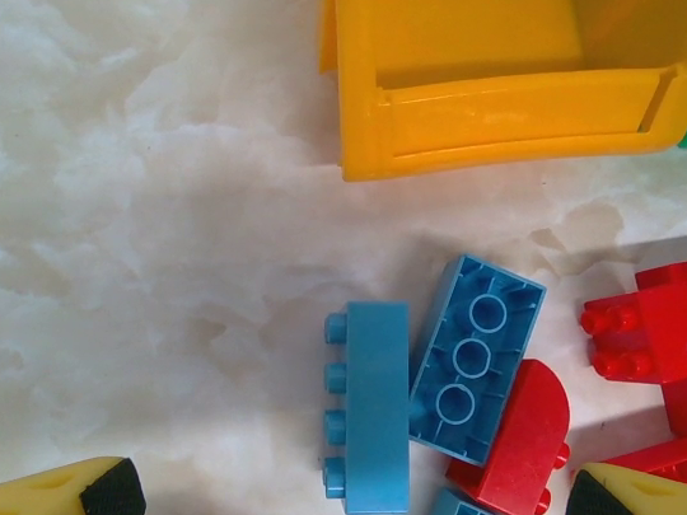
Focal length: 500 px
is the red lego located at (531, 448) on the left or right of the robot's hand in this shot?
right

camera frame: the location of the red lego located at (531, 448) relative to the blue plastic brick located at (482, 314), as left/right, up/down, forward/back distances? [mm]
right by 10 millimeters; down by 41 millimeters; back by 19 millimeters

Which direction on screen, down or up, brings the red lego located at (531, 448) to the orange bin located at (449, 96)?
up

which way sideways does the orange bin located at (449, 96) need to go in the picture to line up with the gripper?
left

